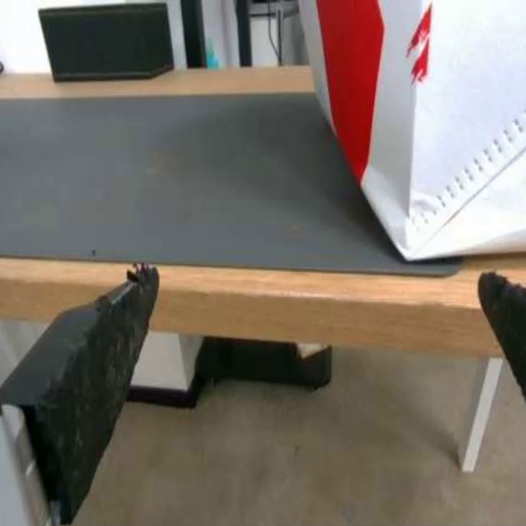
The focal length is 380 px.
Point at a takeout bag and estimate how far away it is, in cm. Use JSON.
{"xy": [495, 123], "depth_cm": 19.6}
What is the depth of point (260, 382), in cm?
128.2
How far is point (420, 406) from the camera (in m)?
1.189
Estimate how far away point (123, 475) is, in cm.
106.2
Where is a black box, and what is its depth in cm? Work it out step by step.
Pixel: (118, 41)
Edges: (47, 46), (170, 39)
Size in pixels = sqrt((170 - 47)**2 + (46 - 39)**2) = 123 px
True size ~ 23.0 cm
Depth = focal length * true size / size in pixels = 380 * 23.0 / 123 = 71.1 cm
